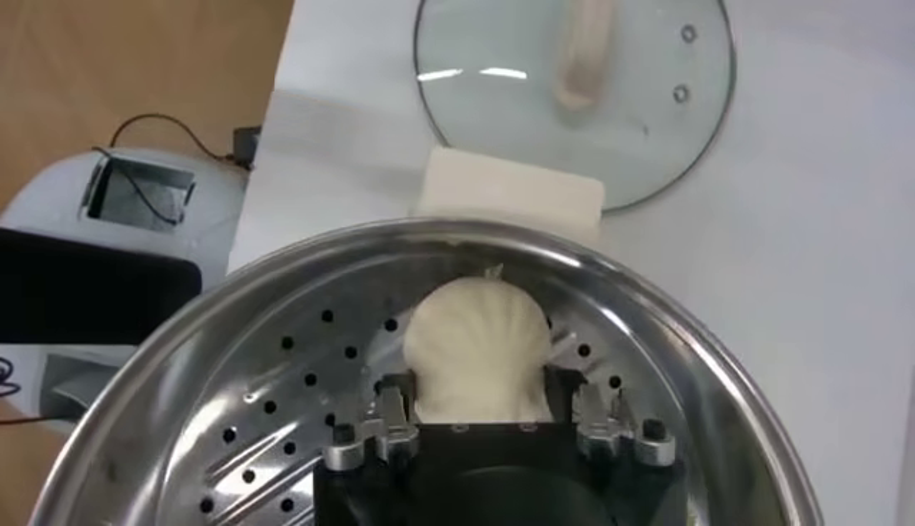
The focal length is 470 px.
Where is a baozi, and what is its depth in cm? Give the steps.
Location: (475, 340)
Edge pixels: (403, 348), (552, 348)
Size in pixels = 552 - 403 = 149 px
Actual size ≈ 7.4 cm
Depth = focal length · actual size / size in pixels = 470 · 7.4 / 149 = 23.3 cm
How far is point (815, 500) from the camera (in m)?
0.179
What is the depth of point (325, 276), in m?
0.245
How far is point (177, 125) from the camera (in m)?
1.141
